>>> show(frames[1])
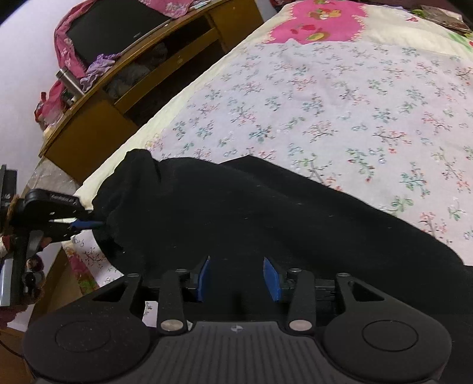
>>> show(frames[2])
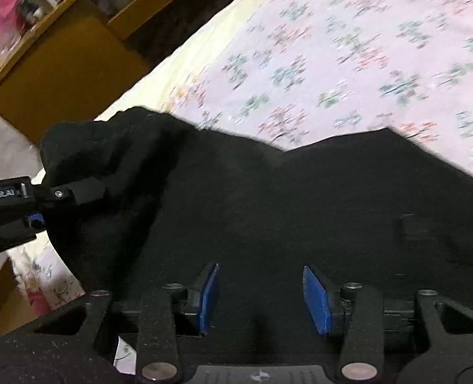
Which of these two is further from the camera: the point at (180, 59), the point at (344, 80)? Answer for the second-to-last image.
the point at (180, 59)
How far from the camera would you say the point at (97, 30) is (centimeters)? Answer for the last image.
~74 cm
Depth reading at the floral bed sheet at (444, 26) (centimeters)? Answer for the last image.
~28 cm
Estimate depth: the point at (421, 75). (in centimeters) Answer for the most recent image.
~27 cm
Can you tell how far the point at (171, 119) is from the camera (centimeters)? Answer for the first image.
~48 cm
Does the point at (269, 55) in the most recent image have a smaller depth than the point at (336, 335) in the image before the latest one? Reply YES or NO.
NO
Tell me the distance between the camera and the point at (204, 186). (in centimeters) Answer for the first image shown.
~26 cm
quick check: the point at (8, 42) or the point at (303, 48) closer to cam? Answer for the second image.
the point at (303, 48)
